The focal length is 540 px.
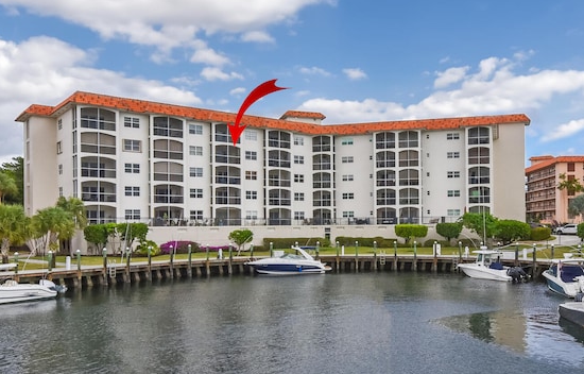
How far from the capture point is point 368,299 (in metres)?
37.6

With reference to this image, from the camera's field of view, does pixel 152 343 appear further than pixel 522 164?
No

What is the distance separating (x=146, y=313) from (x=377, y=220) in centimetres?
4617

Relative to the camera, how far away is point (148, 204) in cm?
6524

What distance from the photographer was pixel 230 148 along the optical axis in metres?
72.4

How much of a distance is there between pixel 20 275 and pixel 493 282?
37.7m

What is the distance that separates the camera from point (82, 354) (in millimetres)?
23506

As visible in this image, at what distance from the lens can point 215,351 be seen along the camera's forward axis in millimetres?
23887

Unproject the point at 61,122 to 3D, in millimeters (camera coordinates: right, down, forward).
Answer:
(-27879, -7749, 65311)

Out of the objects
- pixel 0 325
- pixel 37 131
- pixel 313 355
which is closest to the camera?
pixel 313 355

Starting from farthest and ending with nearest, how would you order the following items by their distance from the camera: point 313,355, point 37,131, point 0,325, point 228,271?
point 37,131, point 228,271, point 0,325, point 313,355

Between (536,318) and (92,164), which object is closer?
(536,318)

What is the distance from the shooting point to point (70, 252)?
59.2 m

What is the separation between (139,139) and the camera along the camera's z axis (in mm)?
65679

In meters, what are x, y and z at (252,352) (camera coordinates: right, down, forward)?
(-1.76, 7.32, 23.69)

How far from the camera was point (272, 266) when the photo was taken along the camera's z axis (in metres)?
52.9

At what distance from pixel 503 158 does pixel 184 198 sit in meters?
43.6

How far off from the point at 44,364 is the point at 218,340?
25.0 feet

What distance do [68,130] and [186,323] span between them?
134 feet

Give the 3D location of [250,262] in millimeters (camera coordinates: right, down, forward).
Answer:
(-4260, 7718, 54420)

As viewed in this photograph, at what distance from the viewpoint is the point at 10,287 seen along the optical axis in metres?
35.9

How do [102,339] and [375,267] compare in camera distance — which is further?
[375,267]

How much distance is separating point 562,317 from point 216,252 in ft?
135
